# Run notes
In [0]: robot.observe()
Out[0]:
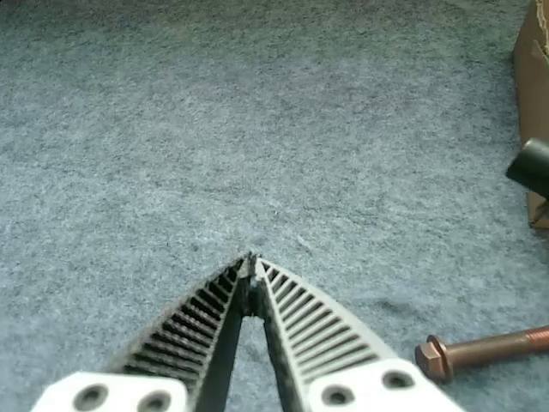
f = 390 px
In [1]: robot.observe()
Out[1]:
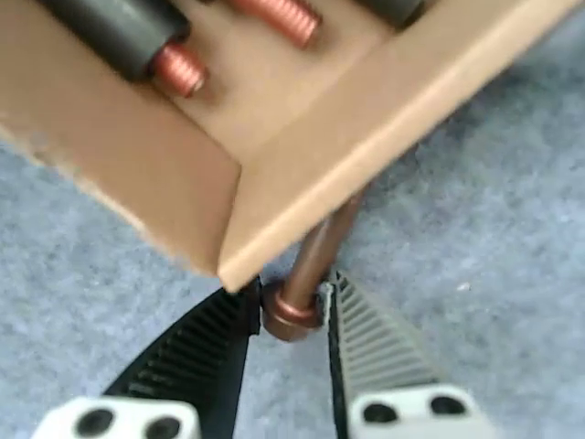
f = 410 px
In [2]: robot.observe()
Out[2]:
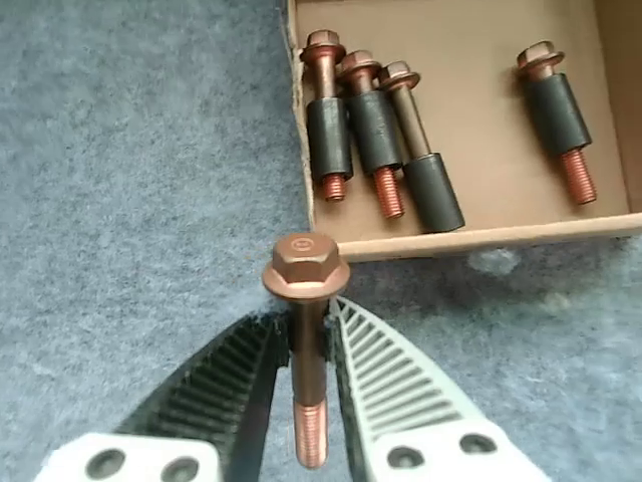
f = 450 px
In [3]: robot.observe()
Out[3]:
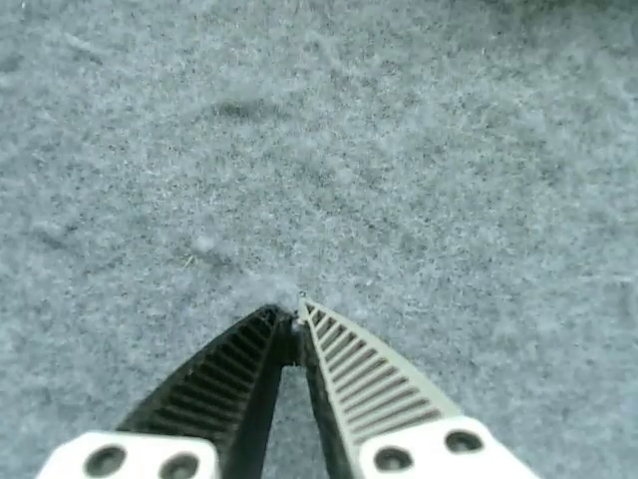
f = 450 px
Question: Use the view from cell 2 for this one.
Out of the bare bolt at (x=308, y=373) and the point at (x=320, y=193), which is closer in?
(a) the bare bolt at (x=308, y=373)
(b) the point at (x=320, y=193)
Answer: (a) the bare bolt at (x=308, y=373)

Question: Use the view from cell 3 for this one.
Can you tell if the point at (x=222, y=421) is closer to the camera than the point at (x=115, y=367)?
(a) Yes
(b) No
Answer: (a) Yes

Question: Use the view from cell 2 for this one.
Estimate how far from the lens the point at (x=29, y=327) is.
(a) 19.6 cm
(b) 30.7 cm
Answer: (a) 19.6 cm

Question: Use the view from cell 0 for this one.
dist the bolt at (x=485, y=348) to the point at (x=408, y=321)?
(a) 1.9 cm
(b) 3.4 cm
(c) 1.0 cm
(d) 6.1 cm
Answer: (b) 3.4 cm

